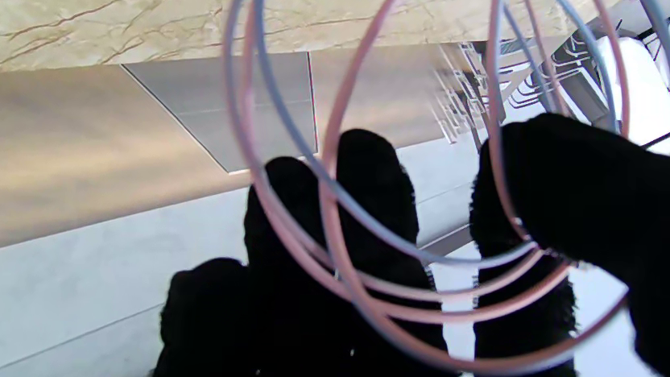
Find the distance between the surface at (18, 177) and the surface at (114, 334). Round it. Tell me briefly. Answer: approx 6 inches
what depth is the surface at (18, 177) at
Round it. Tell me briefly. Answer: Approximately 16 inches.
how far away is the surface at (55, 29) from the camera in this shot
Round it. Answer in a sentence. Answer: It's 14 inches away.
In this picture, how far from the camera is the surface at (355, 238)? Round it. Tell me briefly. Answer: 4 inches from the camera.
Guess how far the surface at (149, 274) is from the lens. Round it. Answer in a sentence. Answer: That's 17 inches.
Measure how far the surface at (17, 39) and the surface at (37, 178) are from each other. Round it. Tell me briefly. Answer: About 4 inches apart.
